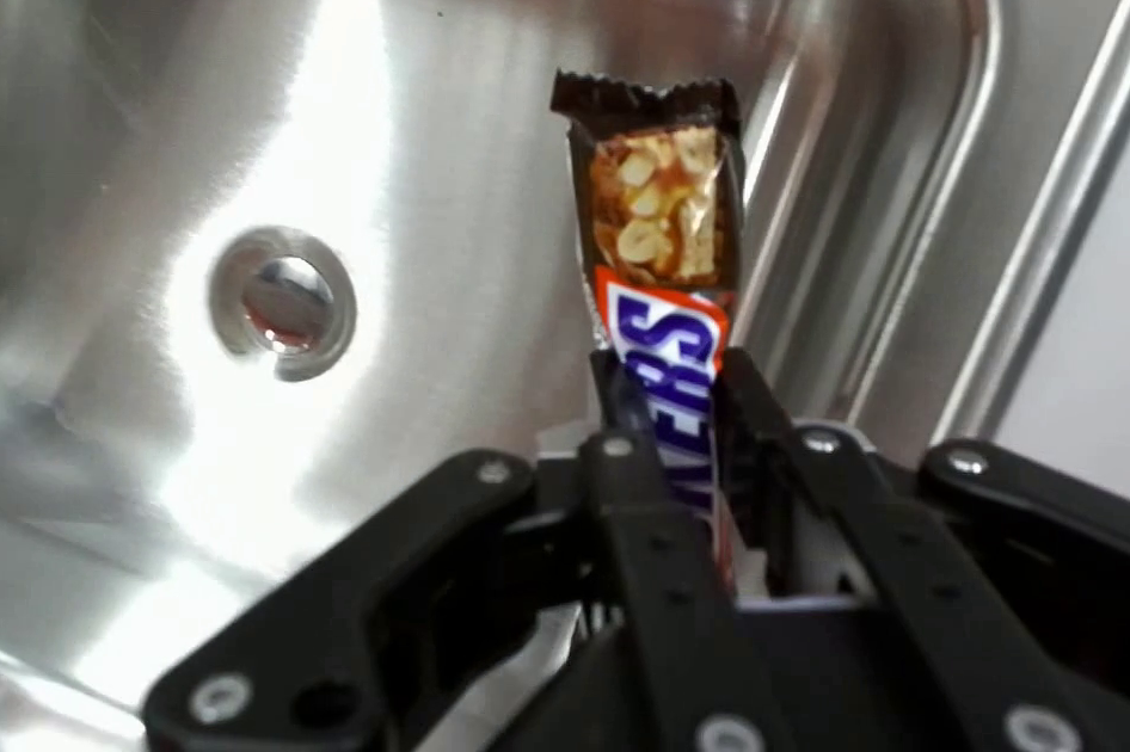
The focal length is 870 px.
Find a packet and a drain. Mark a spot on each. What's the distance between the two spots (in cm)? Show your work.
Packet: at (655, 153), depth ≈ 14.9 cm
Drain: at (283, 294), depth ≈ 37.7 cm
Offset in the image plane ≈ 12.5 cm
Depth offset = 37.7 − 14.9 = 22.8 cm
Total distance = √(offset in the image plane² + depth offset²) = √(12.5² + 22.8²) = 26.0 cm
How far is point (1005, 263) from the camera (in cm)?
20.2
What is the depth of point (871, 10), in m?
0.26
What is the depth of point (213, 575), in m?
0.40
